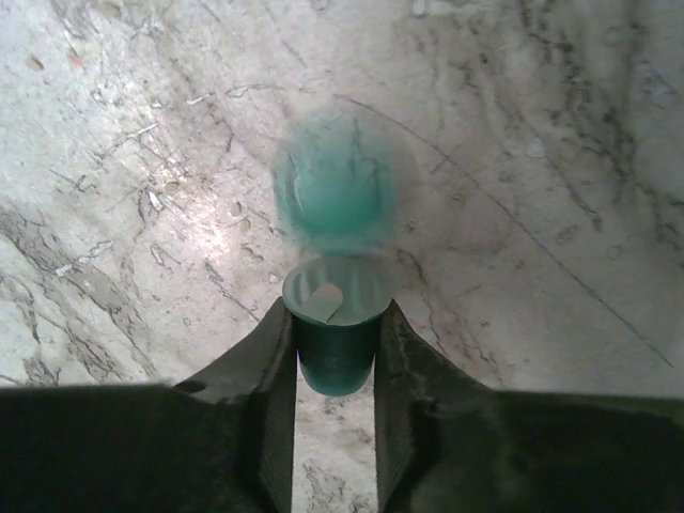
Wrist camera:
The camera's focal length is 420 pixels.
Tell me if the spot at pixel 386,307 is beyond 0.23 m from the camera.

No.

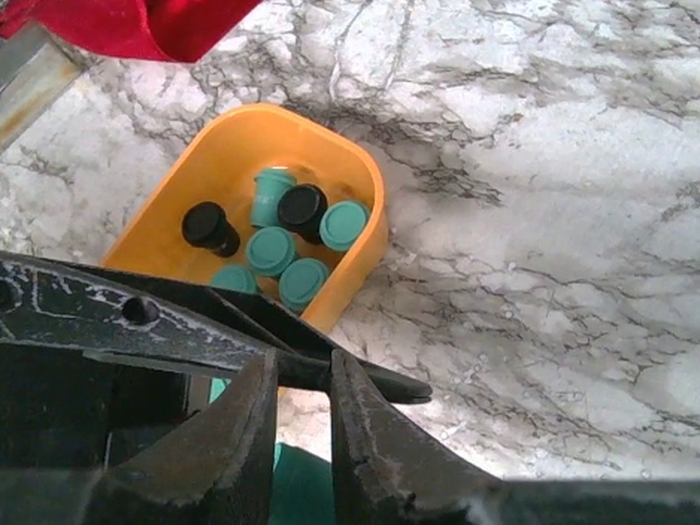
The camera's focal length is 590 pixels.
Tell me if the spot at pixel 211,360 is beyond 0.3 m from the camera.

No.

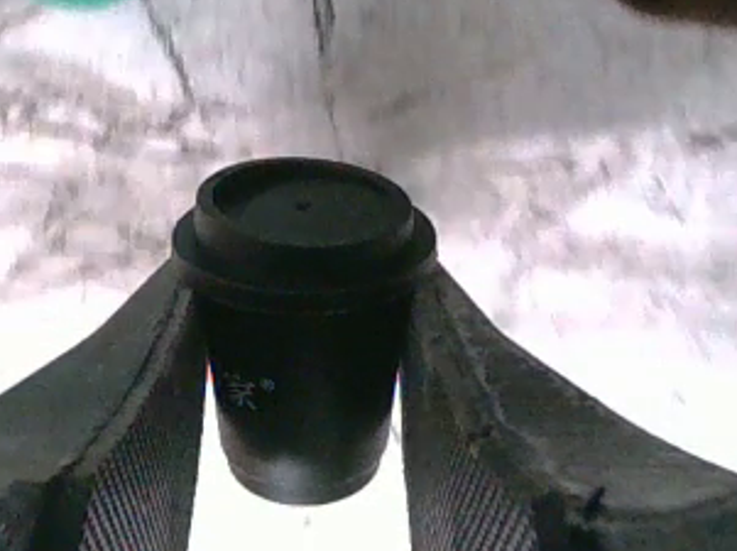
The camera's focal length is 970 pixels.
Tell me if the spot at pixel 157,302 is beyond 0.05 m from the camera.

Yes.

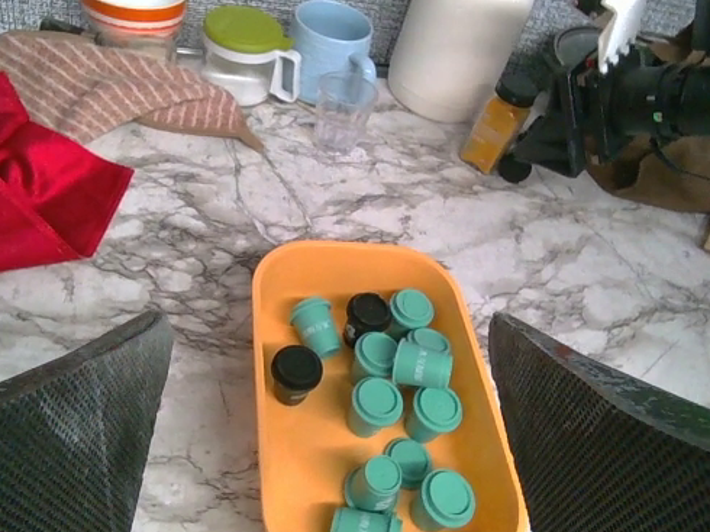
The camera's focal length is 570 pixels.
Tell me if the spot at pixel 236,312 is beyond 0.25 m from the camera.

Yes.

